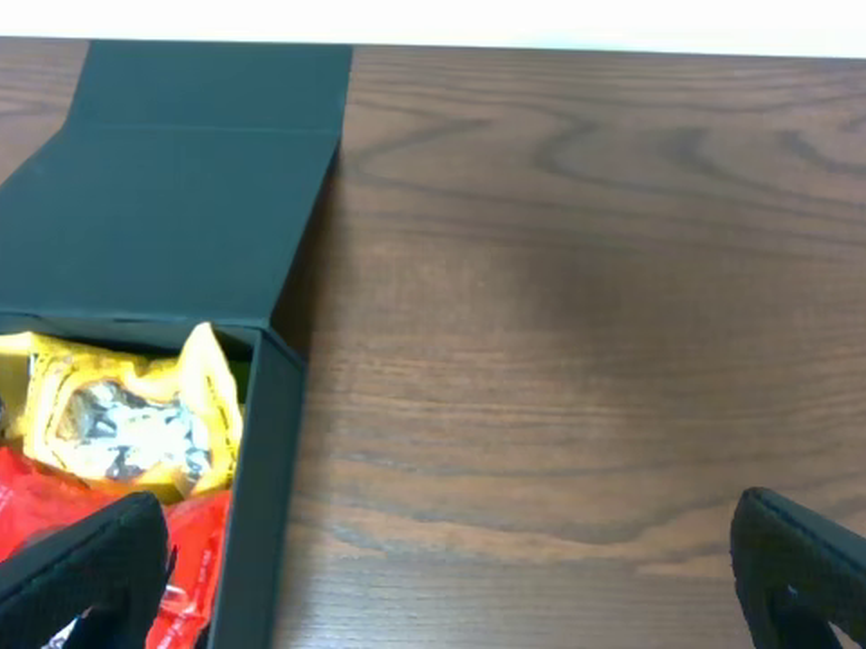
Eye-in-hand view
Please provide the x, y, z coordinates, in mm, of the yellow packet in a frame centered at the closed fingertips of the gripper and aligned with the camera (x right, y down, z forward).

(-159, 15, 201)

